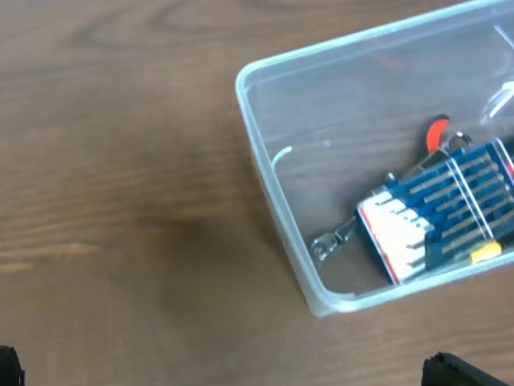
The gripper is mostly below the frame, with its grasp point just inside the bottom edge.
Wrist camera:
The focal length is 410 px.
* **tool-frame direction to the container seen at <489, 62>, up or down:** up
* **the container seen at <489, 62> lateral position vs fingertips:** 256 millimeters right
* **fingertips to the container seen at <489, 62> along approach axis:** 354 millimeters
